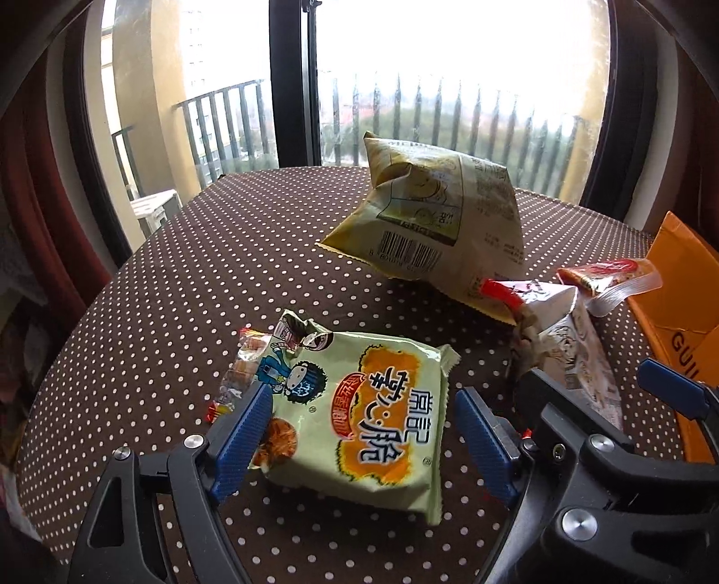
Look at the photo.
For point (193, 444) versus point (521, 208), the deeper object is point (521, 208).
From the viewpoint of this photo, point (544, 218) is 308 mm away.
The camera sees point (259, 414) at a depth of 98 mm.
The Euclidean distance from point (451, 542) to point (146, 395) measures 194 mm.
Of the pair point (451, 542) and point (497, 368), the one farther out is point (497, 368).
